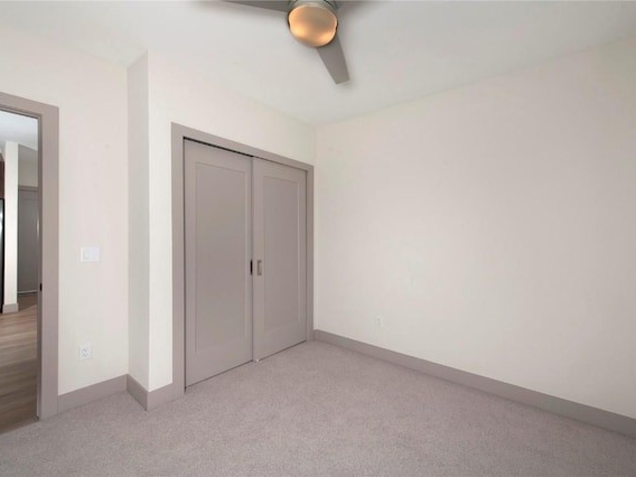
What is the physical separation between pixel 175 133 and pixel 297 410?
2.32 meters

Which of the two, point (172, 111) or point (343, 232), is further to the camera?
point (343, 232)

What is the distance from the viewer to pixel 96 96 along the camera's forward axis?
7.81 feet

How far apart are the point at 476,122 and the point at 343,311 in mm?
2338

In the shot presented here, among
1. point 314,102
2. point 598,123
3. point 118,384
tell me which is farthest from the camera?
point 314,102

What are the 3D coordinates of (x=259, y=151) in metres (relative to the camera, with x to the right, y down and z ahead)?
(-0.59, -0.88, 3.05)

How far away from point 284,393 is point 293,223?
70.9 inches

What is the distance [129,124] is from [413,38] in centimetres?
228

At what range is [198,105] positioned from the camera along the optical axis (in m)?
2.57

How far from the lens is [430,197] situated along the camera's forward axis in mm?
2792

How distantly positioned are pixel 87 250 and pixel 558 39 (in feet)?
12.0

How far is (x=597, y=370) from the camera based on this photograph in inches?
79.3

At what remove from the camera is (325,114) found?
332cm

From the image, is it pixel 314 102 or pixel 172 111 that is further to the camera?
pixel 314 102

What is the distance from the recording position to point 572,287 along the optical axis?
6.90 ft

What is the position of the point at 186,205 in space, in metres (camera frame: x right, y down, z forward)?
(-1.09, -0.28, 2.54)

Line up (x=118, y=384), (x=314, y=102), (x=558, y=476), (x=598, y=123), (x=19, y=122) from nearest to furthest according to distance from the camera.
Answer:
1. (x=558, y=476)
2. (x=598, y=123)
3. (x=118, y=384)
4. (x=314, y=102)
5. (x=19, y=122)

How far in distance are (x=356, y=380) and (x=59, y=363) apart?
228 cm

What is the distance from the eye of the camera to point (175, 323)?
7.91 ft

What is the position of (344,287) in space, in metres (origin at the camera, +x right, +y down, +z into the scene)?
(0.31, 0.56, 3.48)

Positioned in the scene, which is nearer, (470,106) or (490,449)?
(490,449)

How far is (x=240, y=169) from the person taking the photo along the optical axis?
116 inches

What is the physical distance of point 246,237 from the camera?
3.04 m
